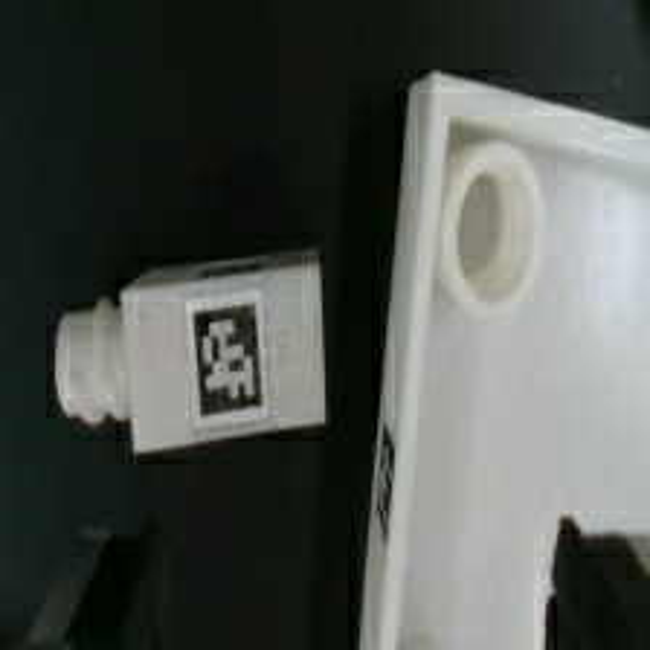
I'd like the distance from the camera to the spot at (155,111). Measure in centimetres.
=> Around 16.7 centimetres.
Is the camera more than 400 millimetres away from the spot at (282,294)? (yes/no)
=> No.
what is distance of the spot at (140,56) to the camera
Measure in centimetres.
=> Around 16.5 centimetres.
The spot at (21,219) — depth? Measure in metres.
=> Around 0.168 metres.
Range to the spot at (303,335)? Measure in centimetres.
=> Around 14.8 centimetres.
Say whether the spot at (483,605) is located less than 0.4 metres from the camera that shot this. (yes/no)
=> Yes.
